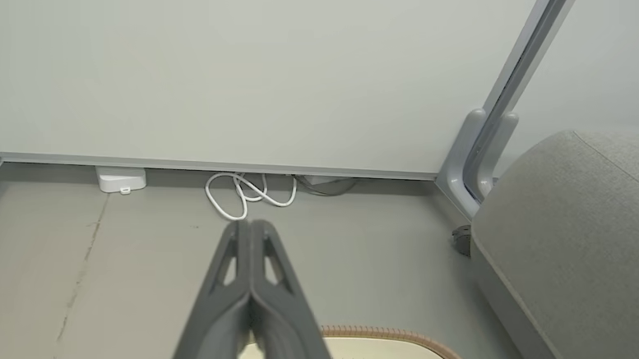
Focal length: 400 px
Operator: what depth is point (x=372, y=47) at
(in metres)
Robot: It's about 0.734 m away.
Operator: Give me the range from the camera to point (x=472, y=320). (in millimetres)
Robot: Looks like 710 mm.
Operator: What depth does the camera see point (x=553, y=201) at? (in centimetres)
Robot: It's 57.6 cm away.
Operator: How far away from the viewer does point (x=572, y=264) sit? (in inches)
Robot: Depth: 20.8 in.
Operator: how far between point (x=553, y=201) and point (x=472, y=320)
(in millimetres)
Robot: ~255 mm
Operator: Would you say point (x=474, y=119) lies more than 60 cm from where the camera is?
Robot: yes
